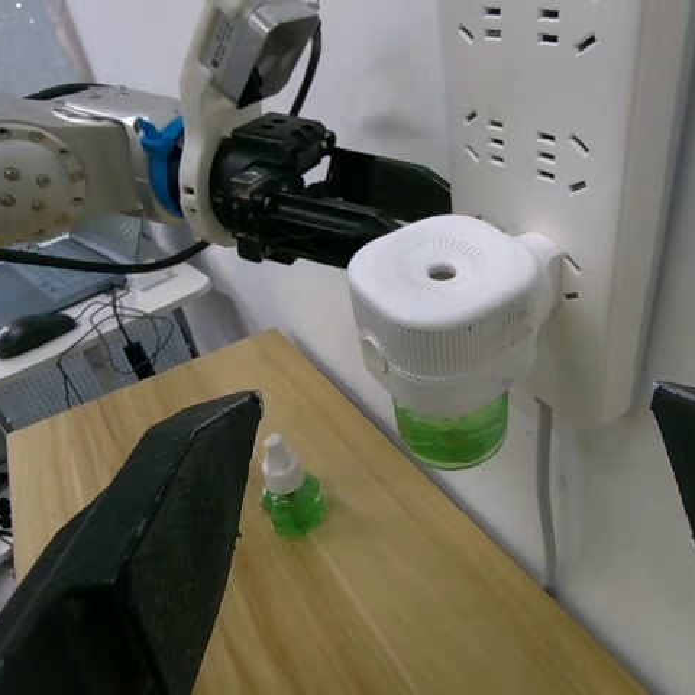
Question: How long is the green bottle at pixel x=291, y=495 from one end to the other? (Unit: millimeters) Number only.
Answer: 70

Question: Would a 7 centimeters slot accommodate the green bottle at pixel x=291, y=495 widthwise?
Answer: yes

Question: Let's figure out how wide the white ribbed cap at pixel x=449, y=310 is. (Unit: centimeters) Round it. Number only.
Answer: 5

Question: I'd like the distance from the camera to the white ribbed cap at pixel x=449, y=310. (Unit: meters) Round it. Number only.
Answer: 0.14

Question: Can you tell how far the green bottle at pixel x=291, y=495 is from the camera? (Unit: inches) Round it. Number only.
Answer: 16

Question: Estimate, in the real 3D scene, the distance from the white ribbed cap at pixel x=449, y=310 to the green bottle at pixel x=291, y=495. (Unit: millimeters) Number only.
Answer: 300

